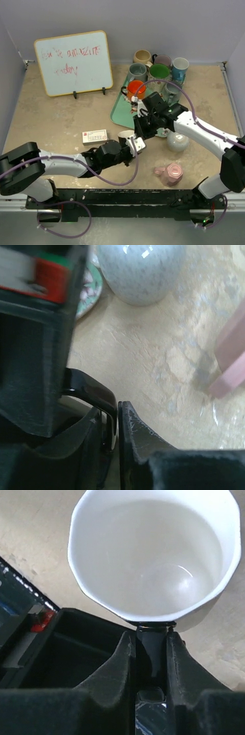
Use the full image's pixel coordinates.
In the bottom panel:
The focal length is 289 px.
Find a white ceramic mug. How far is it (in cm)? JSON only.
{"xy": [154, 542], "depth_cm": 16.4}
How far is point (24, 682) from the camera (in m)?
0.134
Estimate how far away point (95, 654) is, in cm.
16.6
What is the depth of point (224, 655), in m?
0.270
